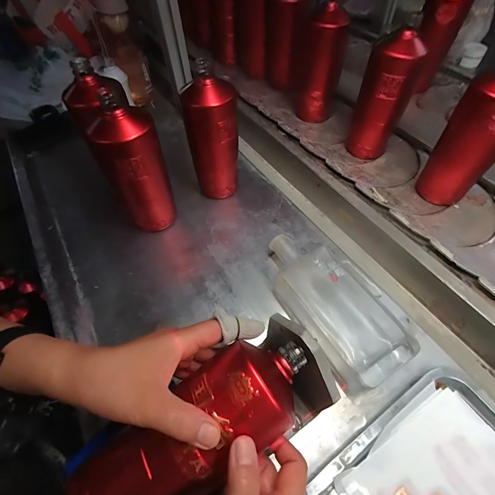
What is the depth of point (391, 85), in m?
0.447
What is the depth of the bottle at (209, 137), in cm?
46.3
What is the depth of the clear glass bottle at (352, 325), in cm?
37.7
